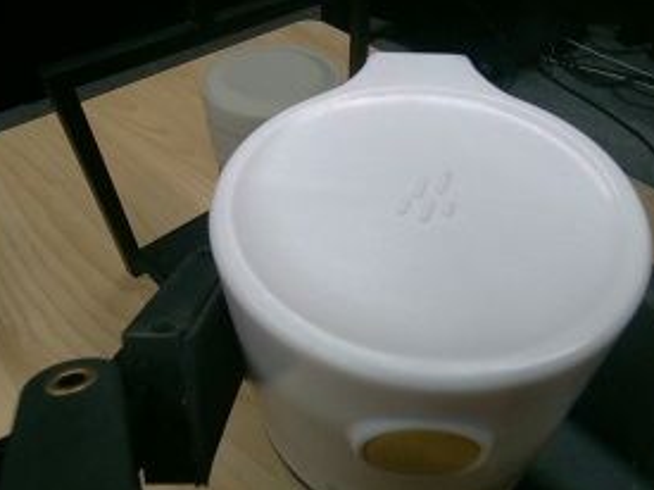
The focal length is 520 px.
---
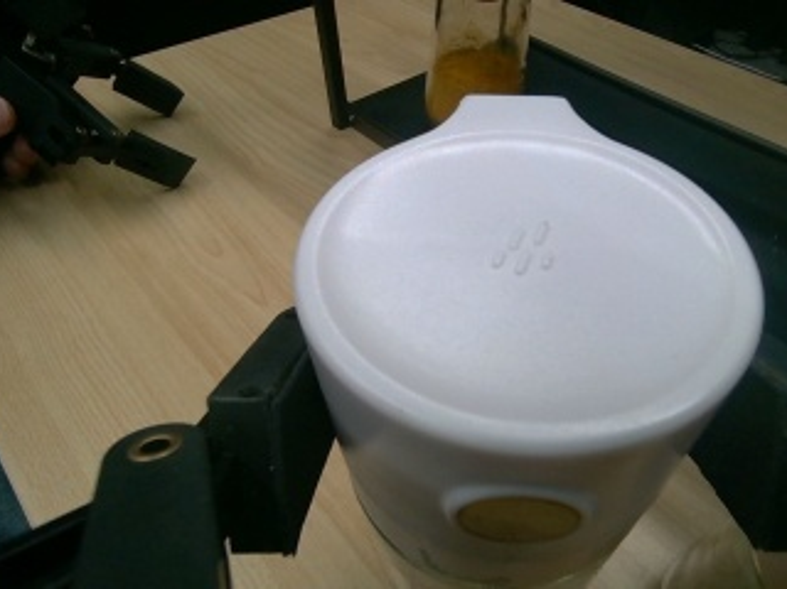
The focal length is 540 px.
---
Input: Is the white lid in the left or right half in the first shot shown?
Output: Right
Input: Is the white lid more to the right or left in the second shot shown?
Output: Right
